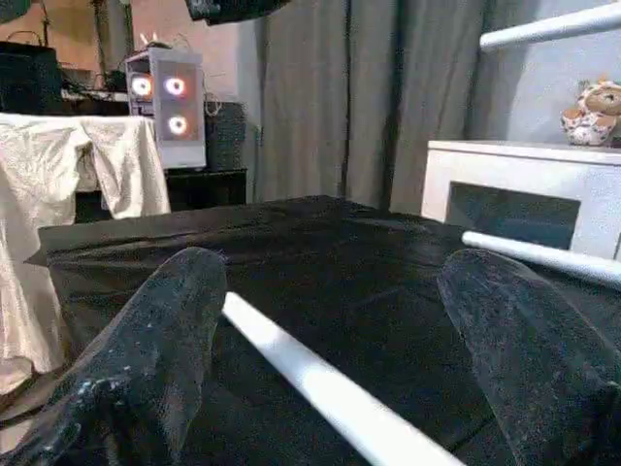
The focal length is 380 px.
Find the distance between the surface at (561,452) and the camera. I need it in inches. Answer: About 2.8 inches
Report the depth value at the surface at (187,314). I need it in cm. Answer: About 7.7 centimetres
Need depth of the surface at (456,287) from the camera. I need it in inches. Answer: About 3.9 inches
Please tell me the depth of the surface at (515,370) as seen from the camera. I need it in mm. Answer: About 81 millimetres
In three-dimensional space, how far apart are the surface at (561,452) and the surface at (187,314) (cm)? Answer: About 7.6 centimetres
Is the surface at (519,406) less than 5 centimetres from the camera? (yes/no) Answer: No
